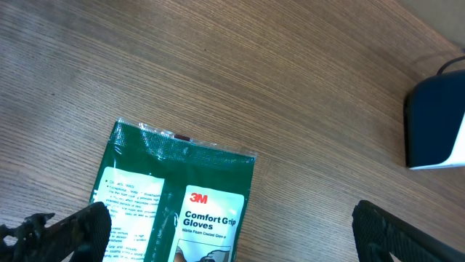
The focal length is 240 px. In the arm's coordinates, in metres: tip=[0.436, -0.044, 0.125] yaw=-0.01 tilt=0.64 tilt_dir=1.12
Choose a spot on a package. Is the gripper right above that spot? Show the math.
Package: pixel (171, 186)
Where the gripper would land: (189, 183)
Error right in the image: about -0.016 m
Error up in the image: about -0.002 m
Image right, in the arm's axes = (cos(yaw), sin(yaw)) = (cos(-0.01), sin(-0.01)) = (1.000, -0.010)
Image up, in the arm's axes = (-sin(yaw), cos(yaw)) = (0.010, 1.000)
Move = error right * image right + error up * image up = -0.016 * (1.000, -0.010) + (-0.002) * (0.010, 1.000) = (-0.016, -0.002) m
New position = tip + move = (0.436, -0.044) + (-0.016, -0.002) = (0.420, -0.046) m
Distance to move = sqrt((-0.016)^2 + (-0.002)^2) = 0.016 m
Lined up (within 0.02 m)? 0.016 < 0.02, so yes
